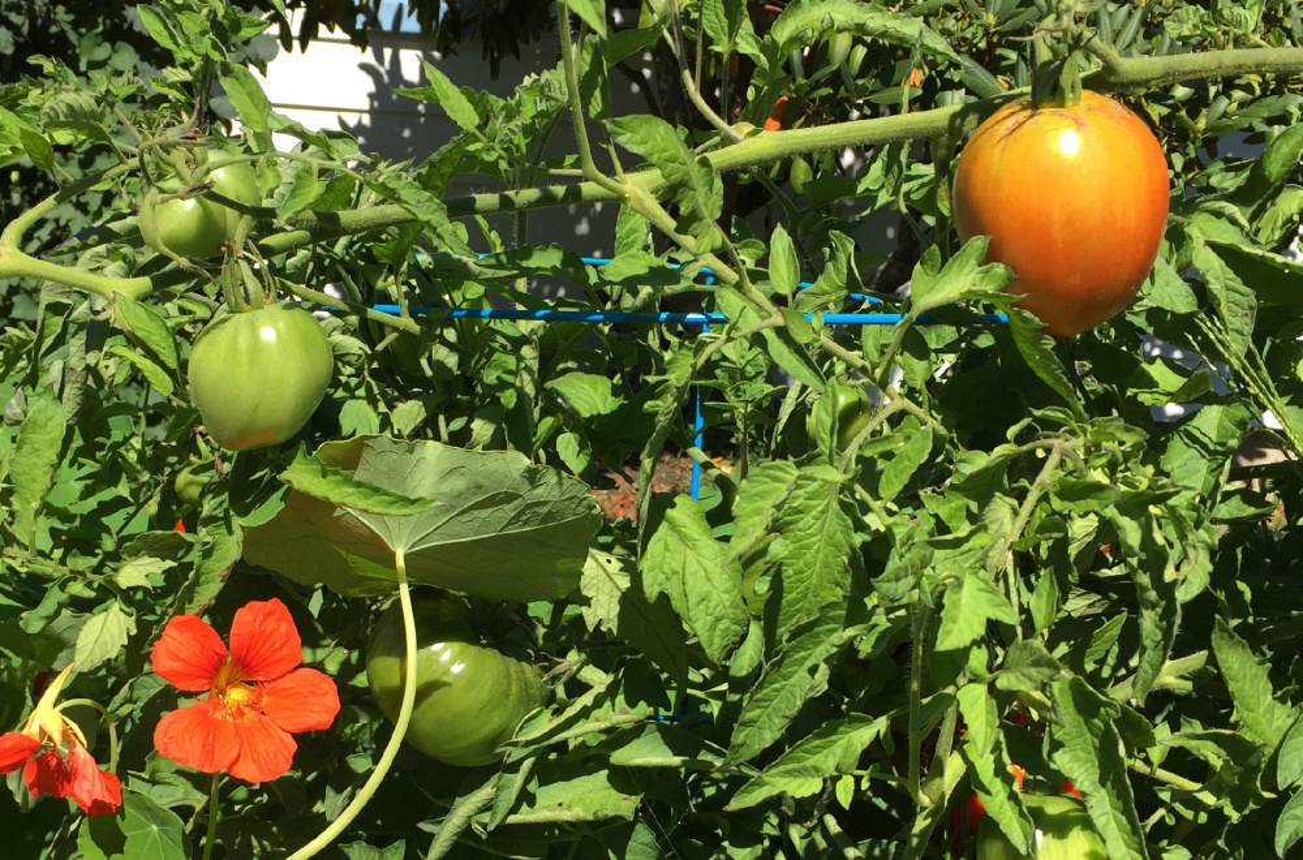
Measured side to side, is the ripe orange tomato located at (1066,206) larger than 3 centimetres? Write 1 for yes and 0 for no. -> 1
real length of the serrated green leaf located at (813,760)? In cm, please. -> Roughly 5.8 centimetres at its longest.
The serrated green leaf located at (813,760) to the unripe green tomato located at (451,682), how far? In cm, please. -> Roughly 12.5 centimetres.
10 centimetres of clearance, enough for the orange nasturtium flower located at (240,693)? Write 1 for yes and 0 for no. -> 1
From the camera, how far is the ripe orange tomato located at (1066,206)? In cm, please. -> That's 50.4 centimetres.
